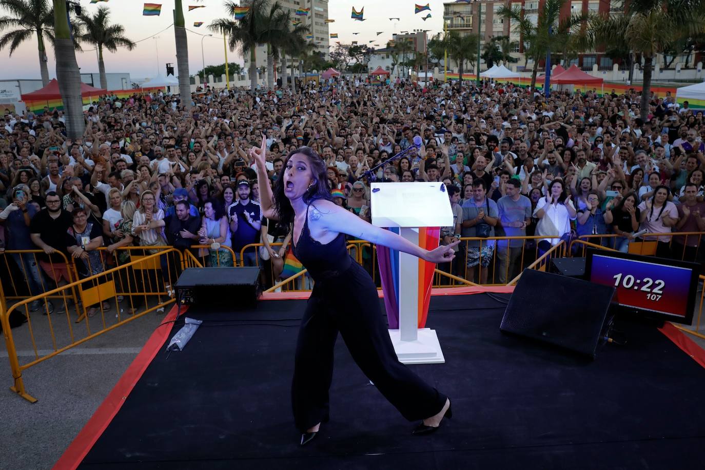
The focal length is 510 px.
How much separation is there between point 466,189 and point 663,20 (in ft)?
34.6

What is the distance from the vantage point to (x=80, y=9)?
15.3 metres

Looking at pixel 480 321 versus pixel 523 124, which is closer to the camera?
pixel 480 321

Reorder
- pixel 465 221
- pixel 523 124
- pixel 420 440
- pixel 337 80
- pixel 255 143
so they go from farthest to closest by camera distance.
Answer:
pixel 337 80
pixel 523 124
pixel 255 143
pixel 465 221
pixel 420 440

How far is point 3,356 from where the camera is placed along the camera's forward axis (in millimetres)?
5547

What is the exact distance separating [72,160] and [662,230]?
10.2m

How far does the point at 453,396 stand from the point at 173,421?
6.54ft

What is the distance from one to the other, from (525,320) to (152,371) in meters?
3.20

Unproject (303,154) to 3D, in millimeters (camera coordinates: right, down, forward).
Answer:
(-299, -491, 3137)

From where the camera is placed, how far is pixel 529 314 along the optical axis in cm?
456

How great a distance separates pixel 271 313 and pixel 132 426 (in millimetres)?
1896

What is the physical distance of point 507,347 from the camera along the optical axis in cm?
444

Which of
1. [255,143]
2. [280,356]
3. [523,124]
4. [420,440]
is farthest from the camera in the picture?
[523,124]

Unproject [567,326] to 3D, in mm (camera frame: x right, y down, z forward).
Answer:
(1821, 779, 4363)

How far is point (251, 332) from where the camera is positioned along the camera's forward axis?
15.8 ft

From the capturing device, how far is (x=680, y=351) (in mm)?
4281

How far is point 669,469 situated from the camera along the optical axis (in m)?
2.98

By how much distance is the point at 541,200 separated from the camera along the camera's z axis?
6.73 meters

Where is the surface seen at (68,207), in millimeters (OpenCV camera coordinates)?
(-3870, -371, 7012)

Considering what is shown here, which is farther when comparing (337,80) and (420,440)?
(337,80)

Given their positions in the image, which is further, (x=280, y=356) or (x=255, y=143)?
(x=255, y=143)

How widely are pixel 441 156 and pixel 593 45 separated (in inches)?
350

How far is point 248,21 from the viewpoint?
1383 inches
